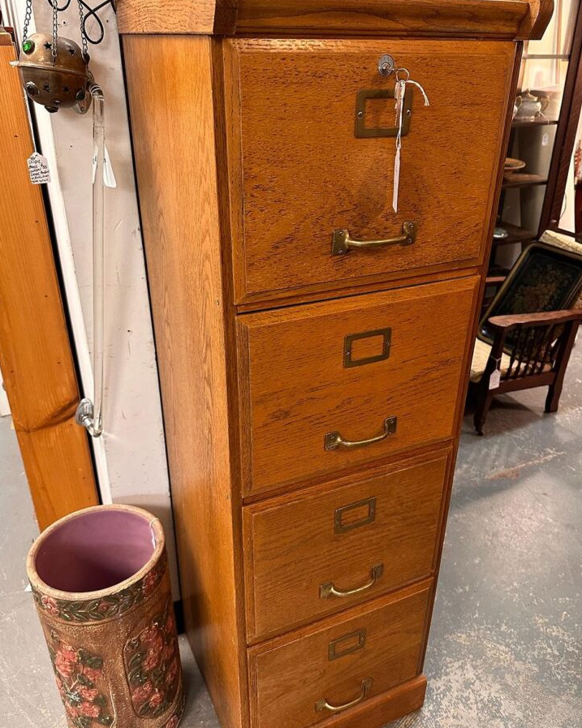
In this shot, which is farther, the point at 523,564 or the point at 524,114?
the point at 524,114

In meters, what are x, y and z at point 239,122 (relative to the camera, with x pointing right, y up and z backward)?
(-0.06, 0.29, -0.76)

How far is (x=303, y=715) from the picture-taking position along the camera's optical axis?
4.30 feet

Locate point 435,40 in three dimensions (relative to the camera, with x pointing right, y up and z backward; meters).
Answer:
(0.20, 0.44, -0.84)

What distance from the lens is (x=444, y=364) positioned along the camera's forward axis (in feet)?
3.53

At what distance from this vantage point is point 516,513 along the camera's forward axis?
217cm

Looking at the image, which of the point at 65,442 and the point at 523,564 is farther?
the point at 523,564

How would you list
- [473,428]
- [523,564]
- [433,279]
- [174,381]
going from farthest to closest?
[473,428] > [523,564] > [174,381] > [433,279]

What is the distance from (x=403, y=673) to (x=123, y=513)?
29.1 inches

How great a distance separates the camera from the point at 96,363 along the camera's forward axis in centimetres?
128

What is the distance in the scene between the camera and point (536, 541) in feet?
6.69

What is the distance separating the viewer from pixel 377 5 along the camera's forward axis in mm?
772

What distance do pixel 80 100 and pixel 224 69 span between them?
409 millimetres

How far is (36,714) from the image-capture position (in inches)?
58.0

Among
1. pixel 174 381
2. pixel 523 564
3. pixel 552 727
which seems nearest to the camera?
pixel 174 381

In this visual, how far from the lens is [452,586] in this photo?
1864mm

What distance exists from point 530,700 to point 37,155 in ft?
5.43

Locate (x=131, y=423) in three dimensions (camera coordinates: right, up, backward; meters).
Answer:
(-0.35, -0.13, -1.38)

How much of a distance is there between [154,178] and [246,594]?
0.73m

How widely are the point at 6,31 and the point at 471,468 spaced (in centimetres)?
202

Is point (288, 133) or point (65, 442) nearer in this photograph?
point (288, 133)

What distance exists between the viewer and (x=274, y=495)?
3.36 ft

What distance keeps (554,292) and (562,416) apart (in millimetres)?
555
